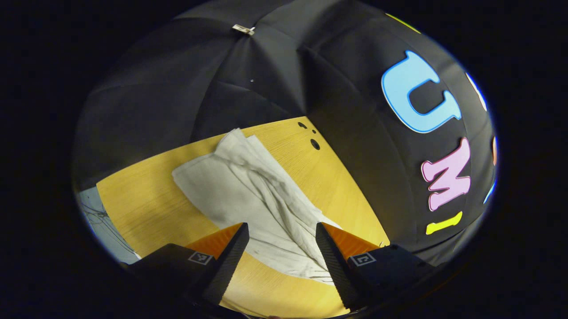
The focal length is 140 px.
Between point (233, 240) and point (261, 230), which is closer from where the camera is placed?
point (233, 240)

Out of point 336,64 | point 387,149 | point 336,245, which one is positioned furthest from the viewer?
point 387,149

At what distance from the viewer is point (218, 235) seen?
101 millimetres

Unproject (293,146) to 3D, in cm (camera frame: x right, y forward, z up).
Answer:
(2.7, 42.2, 6.3)

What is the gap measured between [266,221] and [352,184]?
1.727 ft

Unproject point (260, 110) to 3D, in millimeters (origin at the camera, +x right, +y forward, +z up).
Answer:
(-112, 612, 288)

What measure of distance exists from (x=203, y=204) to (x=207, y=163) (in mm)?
77

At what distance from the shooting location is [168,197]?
5.39 inches

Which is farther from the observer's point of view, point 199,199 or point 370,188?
point 370,188

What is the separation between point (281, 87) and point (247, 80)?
0.491 feet

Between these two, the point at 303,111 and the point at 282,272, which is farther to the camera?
the point at 303,111

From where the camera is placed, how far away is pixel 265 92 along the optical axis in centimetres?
54.3

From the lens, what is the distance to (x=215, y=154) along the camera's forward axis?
219 millimetres

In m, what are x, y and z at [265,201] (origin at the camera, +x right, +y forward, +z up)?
(-0.033, 0.240, -0.073)

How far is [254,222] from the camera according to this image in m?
0.21

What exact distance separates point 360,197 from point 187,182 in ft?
2.27

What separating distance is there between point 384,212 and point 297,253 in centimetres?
67.0

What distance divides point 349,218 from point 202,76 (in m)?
0.79

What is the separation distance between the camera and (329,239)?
3.90 inches

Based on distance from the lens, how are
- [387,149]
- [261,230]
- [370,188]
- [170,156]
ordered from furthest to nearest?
[370,188]
[387,149]
[261,230]
[170,156]

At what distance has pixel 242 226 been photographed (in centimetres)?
12.7

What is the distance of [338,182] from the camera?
20.19 inches

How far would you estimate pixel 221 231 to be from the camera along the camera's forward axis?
10.8 cm
